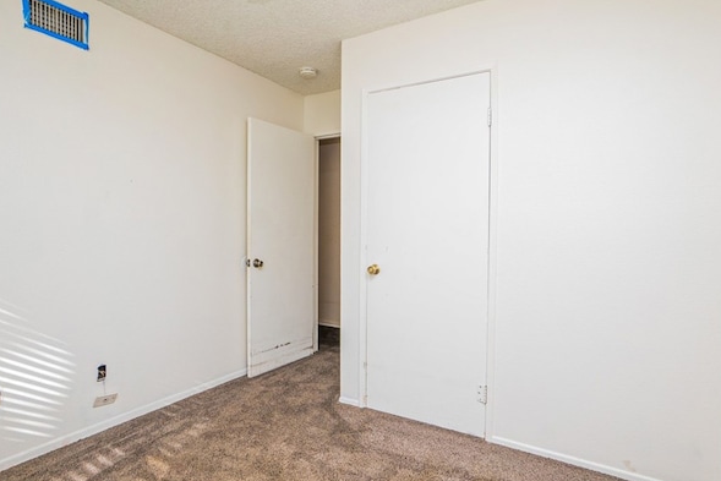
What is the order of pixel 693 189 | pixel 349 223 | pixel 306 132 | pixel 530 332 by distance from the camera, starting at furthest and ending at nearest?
pixel 306 132 > pixel 349 223 > pixel 530 332 > pixel 693 189

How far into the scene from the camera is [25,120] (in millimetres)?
1990

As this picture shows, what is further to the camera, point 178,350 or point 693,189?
point 178,350

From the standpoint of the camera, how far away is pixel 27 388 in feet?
6.61

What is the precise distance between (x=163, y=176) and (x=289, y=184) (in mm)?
1110

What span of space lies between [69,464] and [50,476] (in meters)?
0.10

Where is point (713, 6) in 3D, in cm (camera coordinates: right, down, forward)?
(154, -102, 172)

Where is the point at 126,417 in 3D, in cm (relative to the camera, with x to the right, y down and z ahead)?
(-145, 110, 245)

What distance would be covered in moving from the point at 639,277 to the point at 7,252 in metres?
3.07

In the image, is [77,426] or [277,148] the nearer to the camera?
[77,426]

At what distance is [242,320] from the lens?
3296 mm

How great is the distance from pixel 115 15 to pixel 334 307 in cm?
362

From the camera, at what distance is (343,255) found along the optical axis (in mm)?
2730

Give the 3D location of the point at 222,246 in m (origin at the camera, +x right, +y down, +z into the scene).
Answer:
(-1.08, 0.05, 3.09)

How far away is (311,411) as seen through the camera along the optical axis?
258 centimetres

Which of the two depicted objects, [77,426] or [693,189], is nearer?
[693,189]

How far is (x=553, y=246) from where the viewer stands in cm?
207

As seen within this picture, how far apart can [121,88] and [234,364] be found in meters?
2.13

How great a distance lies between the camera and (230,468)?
1.96 m

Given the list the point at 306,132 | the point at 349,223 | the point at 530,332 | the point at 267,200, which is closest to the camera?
the point at 530,332

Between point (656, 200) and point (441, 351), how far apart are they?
137 cm

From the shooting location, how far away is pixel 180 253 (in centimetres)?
277

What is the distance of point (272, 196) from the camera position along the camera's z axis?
3352 millimetres
